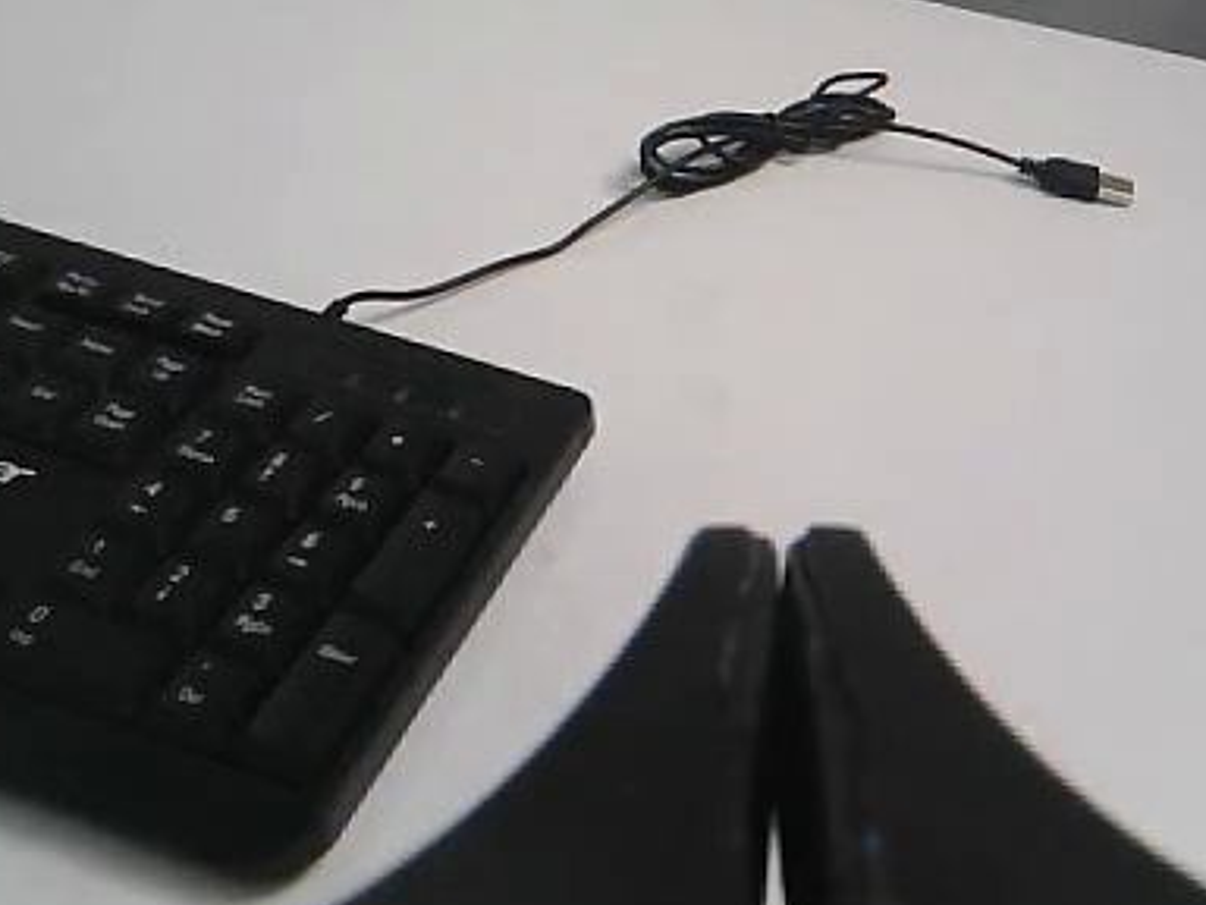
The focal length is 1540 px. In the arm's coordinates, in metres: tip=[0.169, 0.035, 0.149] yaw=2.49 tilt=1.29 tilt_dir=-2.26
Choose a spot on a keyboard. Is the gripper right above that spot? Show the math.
Keyboard: pixel (102, 507)
Going straight down, the gripper lands: below the picture
Offset right in the picture: about -0.120 m
Offset up in the picture: about 0.160 m
Picture right, in the arm's axes = (cos(yaw), sin(yaw)) = (cos(2.49), sin(2.49)) = (-0.795, 0.606)
Picture up, in the arm's axes = (-sin(yaw), cos(yaw)) = (-0.606, -0.795)
Move = offset right * picture right + offset up * picture up = -0.120 * (-0.795, 0.606) + 0.160 * (-0.606, -0.795) = (-0.002, -0.200) m
New position = tip + move = (0.169, 0.035) + (-0.002, -0.200) = (0.167, -0.165) m
Distance to move = sqrt((-0.002)^2 + (-0.200)^2) = 0.200 m
Lined up (within 0.02 m)? 0.200 >= 0.02, so no
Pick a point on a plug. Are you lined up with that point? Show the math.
Plug: pixel (1081, 183)
Going straight down, the gripper lands: below the picture
Offset right in the picture: about 0.135 m
Offset up in the picture: about 0.369 m
Picture right, in the arm's axes = (cos(yaw), sin(yaw)) = (cos(2.49), sin(2.49)) = (-0.795, 0.606)
Picture up, in the arm's axes = (-sin(yaw), cos(yaw)) = (-0.606, -0.795)
Move = offset right * picture right + offset up * picture up = 0.135 * (-0.795, 0.606) + 0.369 * (-0.606, -0.795) = (-0.331, -0.212) m
New position = tip + move = (0.169, 0.035) + (-0.331, -0.212) = (-0.162, -0.177) m
Distance to move = sqrt((-0.331)^2 + (-0.212)^2) = 0.393 m
Lined up (within 0.02 m)? 0.393 >= 0.02, so no
